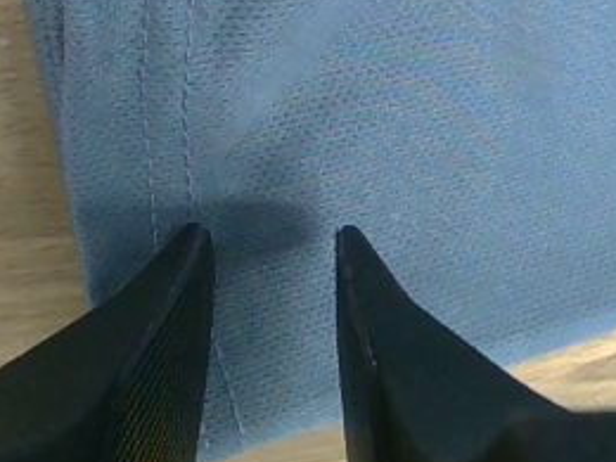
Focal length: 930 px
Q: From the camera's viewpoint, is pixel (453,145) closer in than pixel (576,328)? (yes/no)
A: Yes.
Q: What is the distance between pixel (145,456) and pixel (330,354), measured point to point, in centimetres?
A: ~8 centimetres
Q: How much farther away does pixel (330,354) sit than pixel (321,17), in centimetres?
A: 3 centimetres more distance.
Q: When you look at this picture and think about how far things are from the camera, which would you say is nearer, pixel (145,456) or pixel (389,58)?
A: Pixel (145,456) is closer to the camera.
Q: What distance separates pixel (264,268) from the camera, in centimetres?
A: 16 centimetres, roughly.
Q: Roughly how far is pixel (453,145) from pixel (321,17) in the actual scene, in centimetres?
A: That's roughly 4 centimetres.
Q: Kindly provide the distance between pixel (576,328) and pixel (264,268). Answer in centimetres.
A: That's roughly 7 centimetres.
